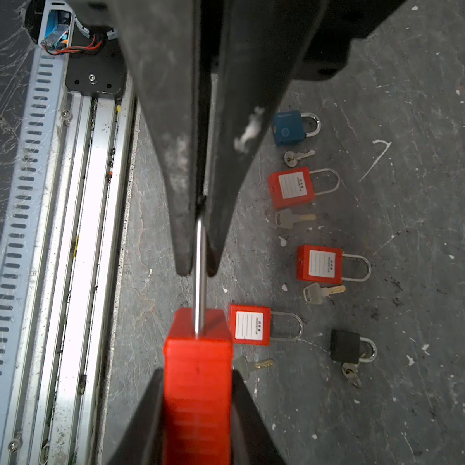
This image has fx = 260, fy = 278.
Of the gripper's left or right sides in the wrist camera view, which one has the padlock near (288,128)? right
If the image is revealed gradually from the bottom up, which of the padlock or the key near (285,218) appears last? the padlock
